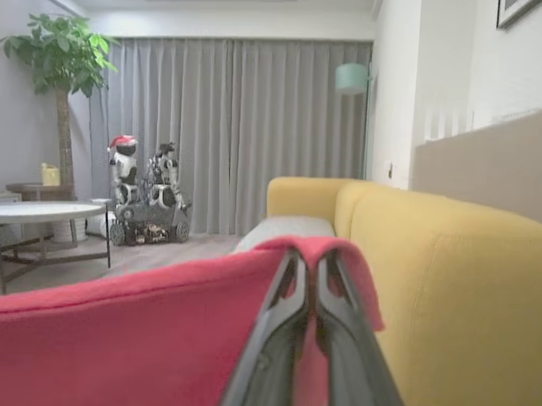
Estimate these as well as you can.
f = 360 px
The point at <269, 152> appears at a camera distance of 4.0 meters.
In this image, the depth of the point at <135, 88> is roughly 4.1 meters.
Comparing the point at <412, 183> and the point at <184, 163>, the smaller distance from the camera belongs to the point at <412, 183>.
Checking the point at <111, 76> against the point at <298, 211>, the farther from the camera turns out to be the point at <111, 76>.
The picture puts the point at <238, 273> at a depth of 0.1 meters.
